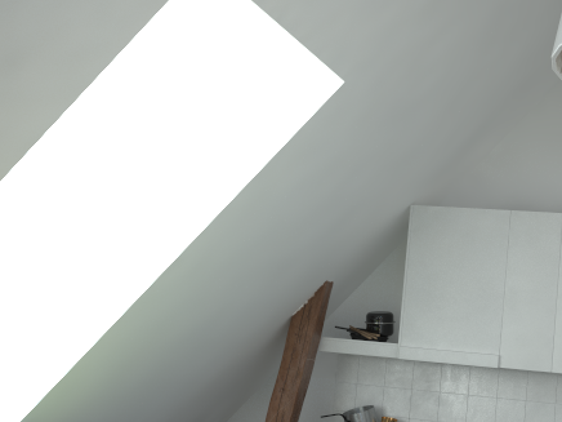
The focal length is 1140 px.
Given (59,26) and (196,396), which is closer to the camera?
(59,26)

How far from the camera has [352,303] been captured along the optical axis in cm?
724

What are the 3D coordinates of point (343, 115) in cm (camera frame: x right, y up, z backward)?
(28, 42, -508)

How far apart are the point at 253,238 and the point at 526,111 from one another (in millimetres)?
2391

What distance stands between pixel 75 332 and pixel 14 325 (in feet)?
1.00

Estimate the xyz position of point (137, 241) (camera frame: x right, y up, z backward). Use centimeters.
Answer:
(-62, -13, -505)

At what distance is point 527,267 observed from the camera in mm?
6430

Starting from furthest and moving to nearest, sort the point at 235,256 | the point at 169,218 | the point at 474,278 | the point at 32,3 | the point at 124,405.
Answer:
the point at 474,278 > the point at 124,405 > the point at 235,256 > the point at 169,218 > the point at 32,3

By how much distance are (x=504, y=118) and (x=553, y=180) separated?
517mm

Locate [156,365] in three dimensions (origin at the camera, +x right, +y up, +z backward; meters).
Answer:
(-0.62, -0.77, -5.78)

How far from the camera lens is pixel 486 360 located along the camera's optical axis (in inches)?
253

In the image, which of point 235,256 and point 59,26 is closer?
point 59,26

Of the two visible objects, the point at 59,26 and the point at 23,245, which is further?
the point at 23,245

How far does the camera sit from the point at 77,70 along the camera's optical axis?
3.47 metres

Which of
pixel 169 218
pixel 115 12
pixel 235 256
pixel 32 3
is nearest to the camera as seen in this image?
pixel 32 3

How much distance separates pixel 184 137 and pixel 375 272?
2.50 meters

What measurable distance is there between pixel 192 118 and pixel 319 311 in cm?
201

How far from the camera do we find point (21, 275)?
522 cm

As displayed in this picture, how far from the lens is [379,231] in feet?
22.0

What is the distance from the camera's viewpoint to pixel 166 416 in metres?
6.48

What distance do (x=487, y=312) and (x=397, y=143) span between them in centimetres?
128

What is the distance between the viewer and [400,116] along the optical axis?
219 inches

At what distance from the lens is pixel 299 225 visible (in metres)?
5.71
